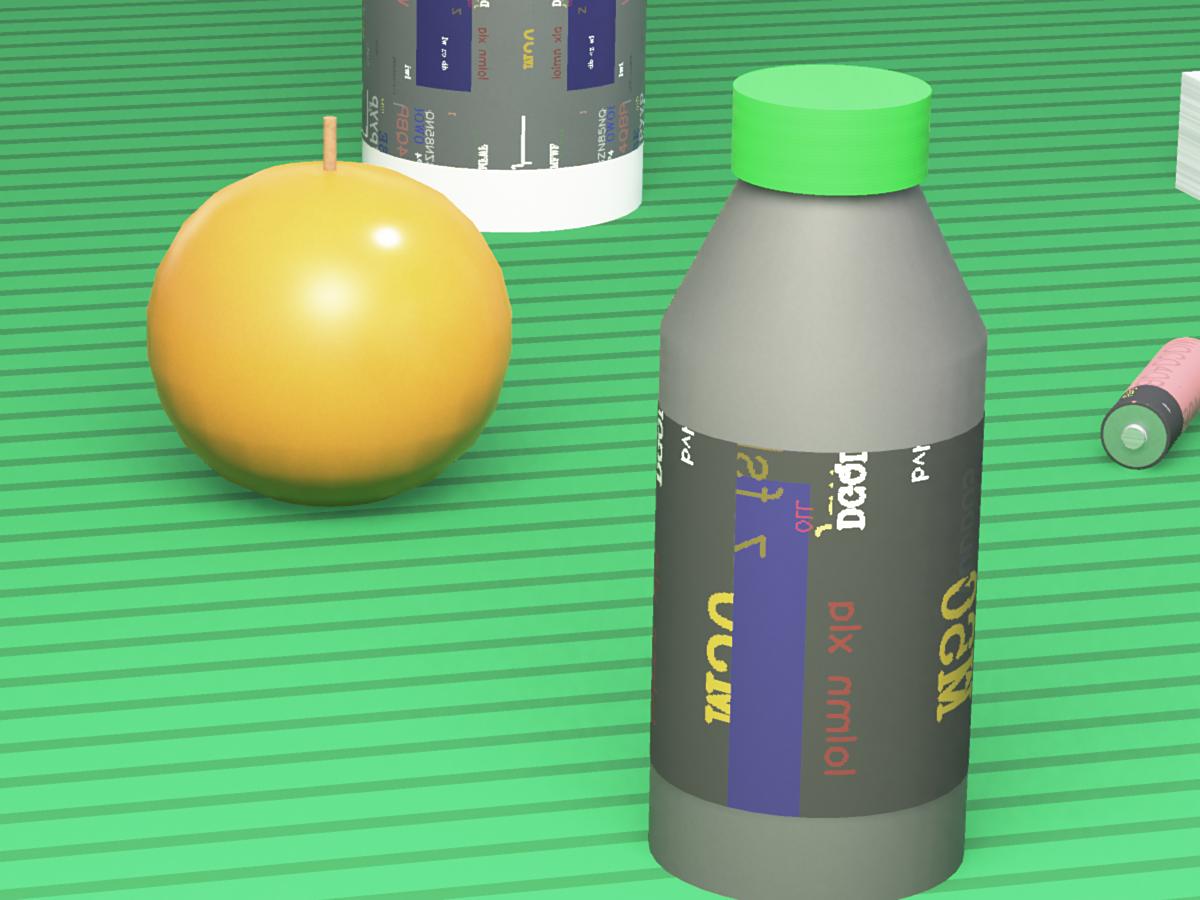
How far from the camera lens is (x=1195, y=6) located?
136.8cm

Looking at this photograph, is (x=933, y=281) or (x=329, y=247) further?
(x=329, y=247)

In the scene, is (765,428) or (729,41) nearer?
(765,428)

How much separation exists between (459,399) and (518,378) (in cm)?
10.7

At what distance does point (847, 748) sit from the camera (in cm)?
71.9

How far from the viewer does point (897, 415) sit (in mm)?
705

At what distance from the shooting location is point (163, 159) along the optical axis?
1171 mm

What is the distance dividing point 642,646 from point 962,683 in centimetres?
11.8

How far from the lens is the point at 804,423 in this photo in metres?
0.704

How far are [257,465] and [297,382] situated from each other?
0.071ft

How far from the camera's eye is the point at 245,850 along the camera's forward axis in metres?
0.745

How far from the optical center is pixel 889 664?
0.717m

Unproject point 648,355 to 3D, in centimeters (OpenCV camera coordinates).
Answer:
(1.0, -2.0, 101.4)

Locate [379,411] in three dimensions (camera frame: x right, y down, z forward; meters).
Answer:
(-0.041, -0.007, 0.879)

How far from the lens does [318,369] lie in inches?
34.44

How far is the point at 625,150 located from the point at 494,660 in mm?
312

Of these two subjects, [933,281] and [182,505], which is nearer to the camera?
[933,281]
